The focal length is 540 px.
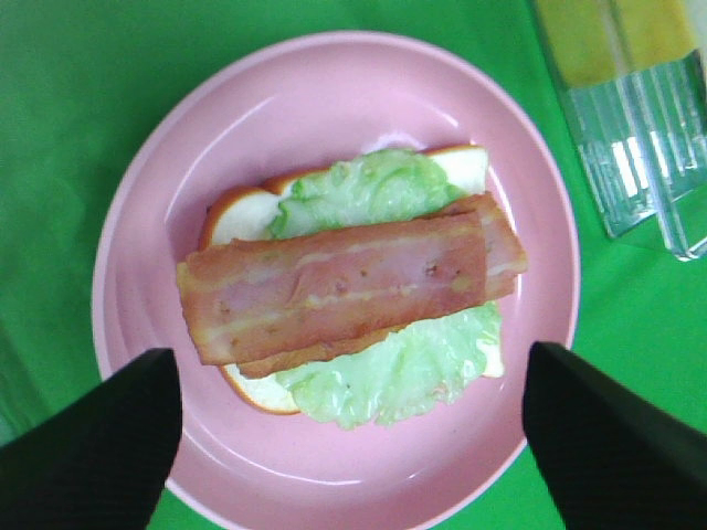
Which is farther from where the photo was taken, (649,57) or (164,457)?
(649,57)

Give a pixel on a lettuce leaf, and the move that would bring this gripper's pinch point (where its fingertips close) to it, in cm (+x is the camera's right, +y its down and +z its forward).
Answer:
(376,193), offset (1.0, -5.1, 10.1)

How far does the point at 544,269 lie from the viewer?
0.26m

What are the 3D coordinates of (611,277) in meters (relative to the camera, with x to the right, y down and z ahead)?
(0.146, 0.021, 0.308)

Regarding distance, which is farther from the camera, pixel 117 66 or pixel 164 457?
pixel 117 66

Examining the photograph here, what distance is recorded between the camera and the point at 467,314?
9.64 inches

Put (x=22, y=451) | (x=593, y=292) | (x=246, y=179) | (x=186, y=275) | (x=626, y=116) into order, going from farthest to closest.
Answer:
(x=593, y=292) → (x=626, y=116) → (x=246, y=179) → (x=186, y=275) → (x=22, y=451)

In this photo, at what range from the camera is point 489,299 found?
0.25 metres

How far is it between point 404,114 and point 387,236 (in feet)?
0.19

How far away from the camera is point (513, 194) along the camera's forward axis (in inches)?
10.11

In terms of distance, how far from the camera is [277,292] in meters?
0.20

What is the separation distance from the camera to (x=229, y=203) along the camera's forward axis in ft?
0.69

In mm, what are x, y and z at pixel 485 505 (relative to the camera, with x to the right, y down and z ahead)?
(69, 136, 284)

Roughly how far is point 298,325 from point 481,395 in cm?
11.1

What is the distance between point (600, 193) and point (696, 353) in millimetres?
126

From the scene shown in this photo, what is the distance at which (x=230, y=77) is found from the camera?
0.636 feet

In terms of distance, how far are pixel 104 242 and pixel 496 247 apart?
0.16 metres

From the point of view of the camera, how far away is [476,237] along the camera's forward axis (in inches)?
9.26
